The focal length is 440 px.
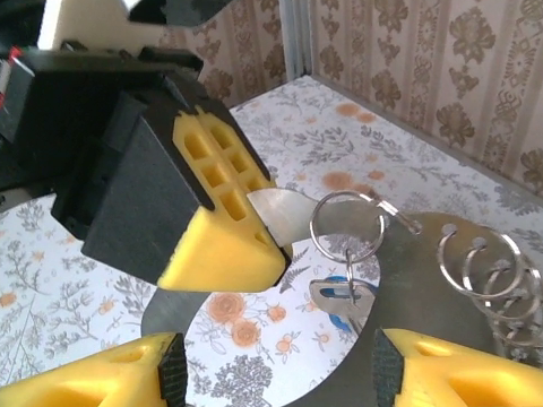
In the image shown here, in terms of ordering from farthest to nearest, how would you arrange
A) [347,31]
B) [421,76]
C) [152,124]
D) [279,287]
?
[347,31], [421,76], [279,287], [152,124]

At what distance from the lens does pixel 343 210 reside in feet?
0.457

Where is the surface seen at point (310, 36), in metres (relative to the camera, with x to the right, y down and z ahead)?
(0.076, -0.324, 0.843)

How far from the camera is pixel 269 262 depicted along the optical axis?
0.148 metres

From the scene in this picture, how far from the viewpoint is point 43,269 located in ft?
1.859

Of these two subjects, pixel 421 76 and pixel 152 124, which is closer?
pixel 152 124

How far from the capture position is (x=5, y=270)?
22.57 inches

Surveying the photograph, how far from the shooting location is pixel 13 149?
0.125 metres

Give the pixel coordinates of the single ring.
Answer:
(315, 234)

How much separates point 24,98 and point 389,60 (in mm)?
669

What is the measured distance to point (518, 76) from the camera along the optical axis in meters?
0.526

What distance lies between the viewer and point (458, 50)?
0.581m

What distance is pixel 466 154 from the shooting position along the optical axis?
2.153ft

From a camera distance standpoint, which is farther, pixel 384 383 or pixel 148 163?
pixel 148 163

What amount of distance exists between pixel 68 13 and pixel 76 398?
0.373ft

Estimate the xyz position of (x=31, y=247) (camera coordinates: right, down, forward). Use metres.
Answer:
(-0.325, 0.059, 0.599)

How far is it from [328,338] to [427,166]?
0.986ft

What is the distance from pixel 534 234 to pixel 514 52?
0.219m
